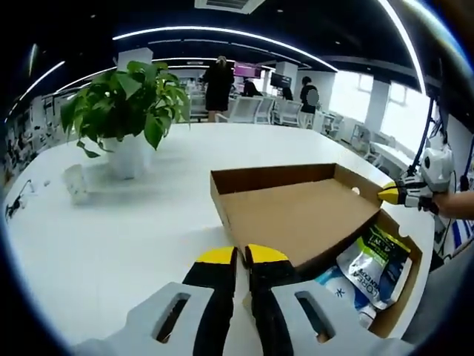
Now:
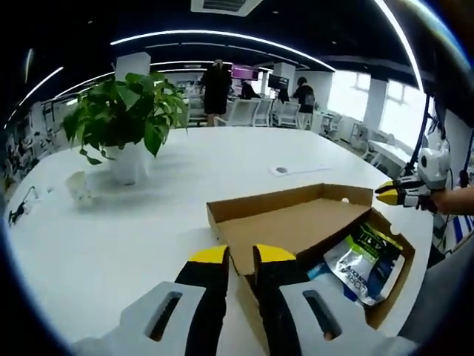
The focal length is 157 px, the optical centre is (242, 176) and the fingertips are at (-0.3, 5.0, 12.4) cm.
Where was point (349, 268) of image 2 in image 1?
[361, 271]
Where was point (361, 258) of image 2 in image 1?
[371, 261]
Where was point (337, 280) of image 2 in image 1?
[349, 284]
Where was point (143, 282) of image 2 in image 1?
[143, 284]
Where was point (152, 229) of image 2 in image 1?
[152, 227]
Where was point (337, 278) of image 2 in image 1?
[349, 282]
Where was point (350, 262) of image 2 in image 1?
[361, 265]
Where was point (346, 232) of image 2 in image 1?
[357, 234]
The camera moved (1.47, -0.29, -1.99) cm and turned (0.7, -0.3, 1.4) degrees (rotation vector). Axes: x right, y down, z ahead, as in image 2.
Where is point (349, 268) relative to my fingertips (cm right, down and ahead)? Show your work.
In image 1: (361, 271)
Lens distortion: too large to triangulate
Estimated depth ≈ 15.7 cm
Right of the camera ≈ 15.5 cm
Down from the camera ≈ 13.2 cm
Offset = (right, down, depth) - fingertips = (15.5, 13.2, 15.7) - (-0.3, 5.0, 12.4) = (15.8, 8.2, 3.3) cm
Is that point where the fingertips would close? no
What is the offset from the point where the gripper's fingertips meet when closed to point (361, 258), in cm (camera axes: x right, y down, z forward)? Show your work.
In image 1: (371, 261)
Lens distortion: too large to triangulate
Estimated depth ≈ 16.7 cm
Right of the camera ≈ 18.6 cm
Down from the camera ≈ 12.8 cm
Offset = (right, down, depth) - fingertips = (18.6, 12.8, 16.7) - (-0.3, 5.0, 12.4) = (18.9, 7.8, 4.3) cm
Is that point where the fingertips would close? no
